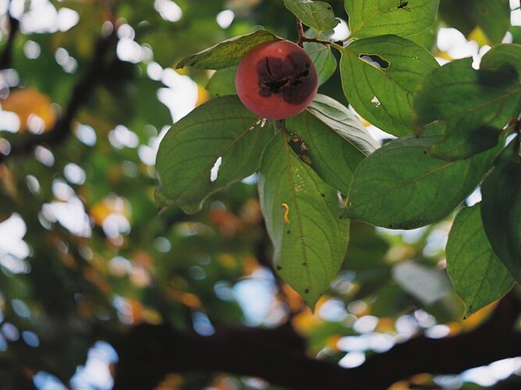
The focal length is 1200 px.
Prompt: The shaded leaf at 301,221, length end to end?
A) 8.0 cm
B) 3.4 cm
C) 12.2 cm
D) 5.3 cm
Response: C) 12.2 cm

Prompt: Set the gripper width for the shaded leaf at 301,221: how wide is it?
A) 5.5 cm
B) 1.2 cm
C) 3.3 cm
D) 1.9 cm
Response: A) 5.5 cm

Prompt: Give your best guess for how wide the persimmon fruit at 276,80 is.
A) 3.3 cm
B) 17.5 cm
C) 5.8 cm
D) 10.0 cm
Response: C) 5.8 cm

